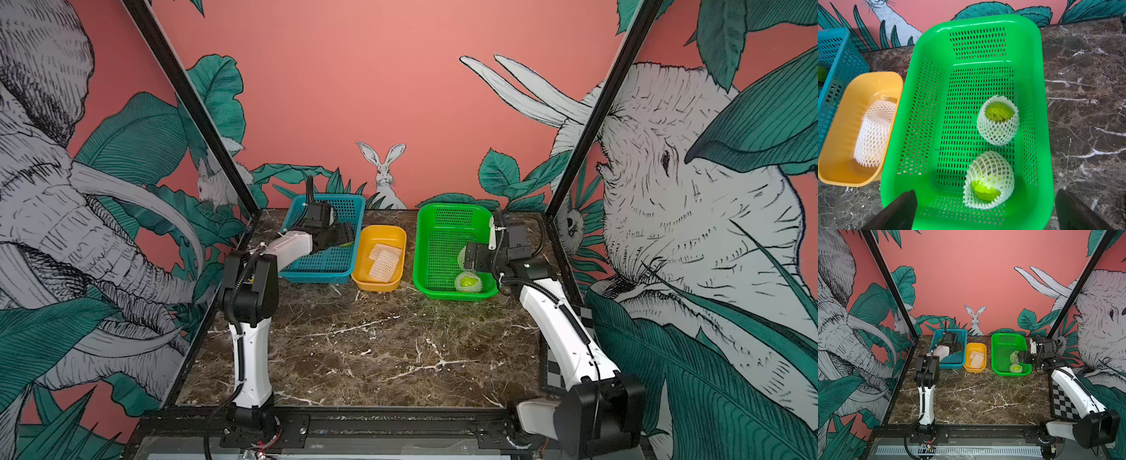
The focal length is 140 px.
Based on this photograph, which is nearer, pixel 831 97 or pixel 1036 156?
pixel 1036 156

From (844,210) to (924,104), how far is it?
0.295 meters

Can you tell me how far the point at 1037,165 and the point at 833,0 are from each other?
609 mm

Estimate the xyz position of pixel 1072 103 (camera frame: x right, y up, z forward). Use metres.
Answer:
(0.224, 0.024, 0.304)

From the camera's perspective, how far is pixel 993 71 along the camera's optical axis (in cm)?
37.3

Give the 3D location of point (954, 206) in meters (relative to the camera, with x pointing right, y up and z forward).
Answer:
(-0.029, -0.149, 0.251)

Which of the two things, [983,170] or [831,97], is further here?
[831,97]

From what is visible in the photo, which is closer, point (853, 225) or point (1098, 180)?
point (1098, 180)

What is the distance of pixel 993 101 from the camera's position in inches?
9.91

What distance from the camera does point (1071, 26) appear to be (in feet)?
1.202

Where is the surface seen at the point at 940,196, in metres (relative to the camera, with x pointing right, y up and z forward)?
(-0.061, -0.153, 0.291)

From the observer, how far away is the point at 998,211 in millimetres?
222

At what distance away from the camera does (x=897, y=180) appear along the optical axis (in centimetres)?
25.5

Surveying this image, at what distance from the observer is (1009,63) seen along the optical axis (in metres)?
0.368

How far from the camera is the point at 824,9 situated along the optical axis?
17.04 inches

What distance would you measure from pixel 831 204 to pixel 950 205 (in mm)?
320

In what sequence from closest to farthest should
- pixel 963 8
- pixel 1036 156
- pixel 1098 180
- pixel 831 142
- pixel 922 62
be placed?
pixel 1036 156 < pixel 1098 180 < pixel 922 62 < pixel 831 142 < pixel 963 8

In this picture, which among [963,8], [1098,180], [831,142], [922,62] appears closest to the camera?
[1098,180]

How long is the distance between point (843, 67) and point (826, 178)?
0.802 ft

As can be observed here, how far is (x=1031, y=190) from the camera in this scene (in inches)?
8.61

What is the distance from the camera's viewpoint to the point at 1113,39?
1.078 feet

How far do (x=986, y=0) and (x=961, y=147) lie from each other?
35.5 cm

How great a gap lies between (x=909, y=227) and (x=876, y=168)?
340 mm
